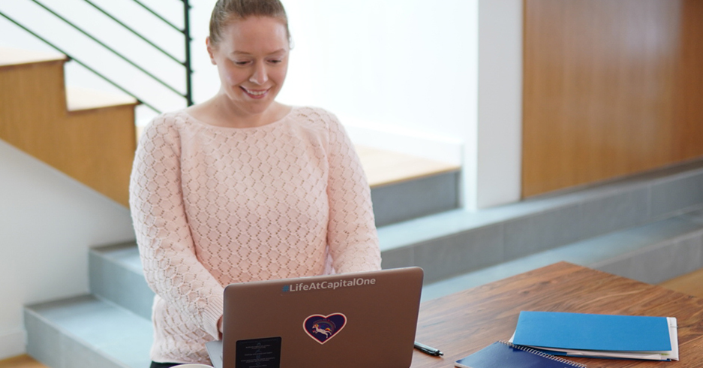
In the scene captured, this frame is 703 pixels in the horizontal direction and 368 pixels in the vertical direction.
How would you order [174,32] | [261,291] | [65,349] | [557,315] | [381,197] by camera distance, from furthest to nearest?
[174,32] > [381,197] > [65,349] > [557,315] > [261,291]

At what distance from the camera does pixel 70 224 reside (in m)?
3.39

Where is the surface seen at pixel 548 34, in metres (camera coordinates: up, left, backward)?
(0.66, -0.87, -3.92)

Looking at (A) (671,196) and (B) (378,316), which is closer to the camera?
(B) (378,316)

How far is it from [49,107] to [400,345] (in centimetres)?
198

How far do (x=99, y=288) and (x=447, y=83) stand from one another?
5.56ft

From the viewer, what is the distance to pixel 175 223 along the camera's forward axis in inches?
70.2

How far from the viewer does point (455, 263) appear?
11.6 ft

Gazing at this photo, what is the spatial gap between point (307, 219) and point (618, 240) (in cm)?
241

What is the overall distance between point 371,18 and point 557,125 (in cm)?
99

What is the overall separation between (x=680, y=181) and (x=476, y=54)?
138cm

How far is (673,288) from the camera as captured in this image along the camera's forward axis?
148 inches

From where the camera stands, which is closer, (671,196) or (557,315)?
(557,315)

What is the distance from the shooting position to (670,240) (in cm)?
389

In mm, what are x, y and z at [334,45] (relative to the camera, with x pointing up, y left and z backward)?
(689, 86, -4402)

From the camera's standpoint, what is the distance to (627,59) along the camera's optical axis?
14.0ft

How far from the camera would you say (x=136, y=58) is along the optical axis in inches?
166

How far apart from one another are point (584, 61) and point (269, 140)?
255 centimetres

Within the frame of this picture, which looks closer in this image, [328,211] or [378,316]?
[378,316]

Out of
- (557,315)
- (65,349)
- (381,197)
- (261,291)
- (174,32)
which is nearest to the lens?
(261,291)

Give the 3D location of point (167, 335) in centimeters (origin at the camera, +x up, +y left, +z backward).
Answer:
(-32, 39, -186)

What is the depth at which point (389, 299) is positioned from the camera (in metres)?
1.41

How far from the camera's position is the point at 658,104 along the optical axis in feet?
14.7
